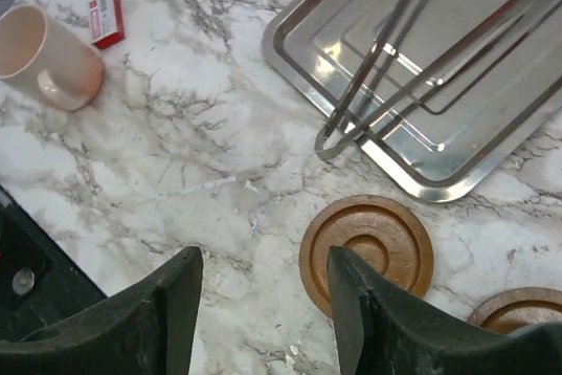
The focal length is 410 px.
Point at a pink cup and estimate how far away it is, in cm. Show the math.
Pixel: (41, 52)
Edges: (24, 92), (66, 28)
Span in the image = sqrt((66 - 24)^2 + (92 - 28)^2) = 77 px
Physical span ≈ 8.1 cm
Distance = focal length * physical span / span in the image = 410 * 8.1 / 77 = 43.1 cm
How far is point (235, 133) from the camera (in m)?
0.42
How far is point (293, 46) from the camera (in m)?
0.42
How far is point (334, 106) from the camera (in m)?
0.38
